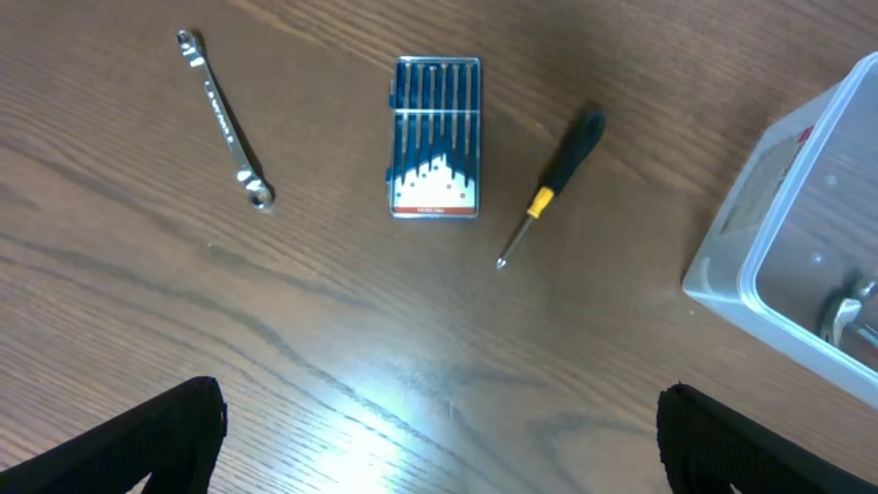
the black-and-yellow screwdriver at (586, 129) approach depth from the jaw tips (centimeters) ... 30.1
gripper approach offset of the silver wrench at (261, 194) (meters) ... 0.273
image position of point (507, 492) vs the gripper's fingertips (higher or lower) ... lower
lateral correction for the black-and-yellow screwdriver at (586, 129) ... right
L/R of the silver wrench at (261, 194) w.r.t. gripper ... left
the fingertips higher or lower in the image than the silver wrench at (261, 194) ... lower
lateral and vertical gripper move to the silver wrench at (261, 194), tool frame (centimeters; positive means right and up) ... -14.7, -4.8
